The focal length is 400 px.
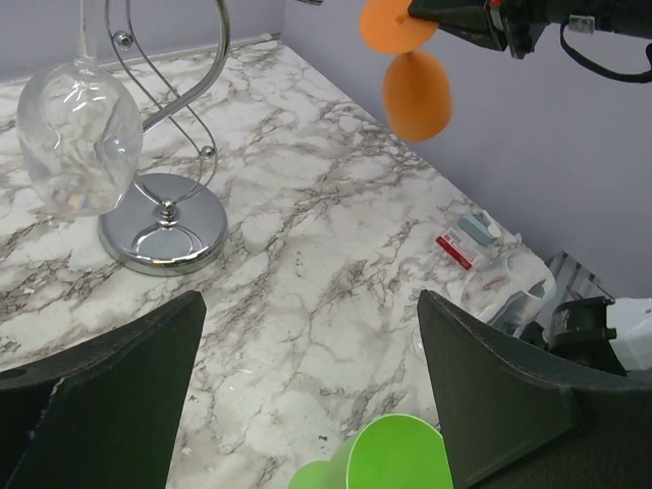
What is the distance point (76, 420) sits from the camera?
0.074 m

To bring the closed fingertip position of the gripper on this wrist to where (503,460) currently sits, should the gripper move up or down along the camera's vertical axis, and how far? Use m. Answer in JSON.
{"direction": "down", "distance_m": 0.024}

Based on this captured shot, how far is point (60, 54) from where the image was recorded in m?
0.583

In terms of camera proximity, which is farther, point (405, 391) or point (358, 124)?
point (358, 124)

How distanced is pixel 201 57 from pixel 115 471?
77.8 centimetres

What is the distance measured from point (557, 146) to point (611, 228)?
0.552ft

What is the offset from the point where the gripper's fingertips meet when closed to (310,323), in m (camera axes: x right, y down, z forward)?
(-0.016, 0.070, 0.330)

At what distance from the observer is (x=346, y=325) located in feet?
1.626

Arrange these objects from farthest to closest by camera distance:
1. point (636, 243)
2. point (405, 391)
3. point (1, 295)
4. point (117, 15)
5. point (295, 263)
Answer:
1. point (636, 243)
2. point (117, 15)
3. point (295, 263)
4. point (405, 391)
5. point (1, 295)

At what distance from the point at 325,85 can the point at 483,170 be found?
0.359m

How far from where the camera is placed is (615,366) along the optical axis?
1.359ft

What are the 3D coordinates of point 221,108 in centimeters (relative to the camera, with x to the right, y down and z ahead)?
(-17.9, -23.4, 66.1)

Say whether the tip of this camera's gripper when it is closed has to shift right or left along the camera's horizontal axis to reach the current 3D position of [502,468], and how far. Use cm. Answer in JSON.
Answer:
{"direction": "right", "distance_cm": 4.2}

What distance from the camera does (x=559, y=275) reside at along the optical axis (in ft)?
2.302

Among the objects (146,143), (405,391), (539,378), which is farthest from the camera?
(146,143)

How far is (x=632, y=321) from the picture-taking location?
1.320ft

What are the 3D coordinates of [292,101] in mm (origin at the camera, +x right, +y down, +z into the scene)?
(-68, -276, 741)

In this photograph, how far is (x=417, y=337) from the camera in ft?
1.706

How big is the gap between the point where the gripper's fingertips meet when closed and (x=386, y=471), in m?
0.210

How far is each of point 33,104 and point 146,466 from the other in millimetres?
244

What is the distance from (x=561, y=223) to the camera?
714mm

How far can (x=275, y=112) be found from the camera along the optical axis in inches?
27.69

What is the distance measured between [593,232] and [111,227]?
745 mm

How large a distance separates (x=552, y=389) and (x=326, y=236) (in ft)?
1.678

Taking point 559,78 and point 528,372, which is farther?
point 559,78

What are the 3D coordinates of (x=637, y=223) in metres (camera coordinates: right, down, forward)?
(0.501, -0.042, 0.642)

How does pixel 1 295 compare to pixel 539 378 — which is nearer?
pixel 539 378
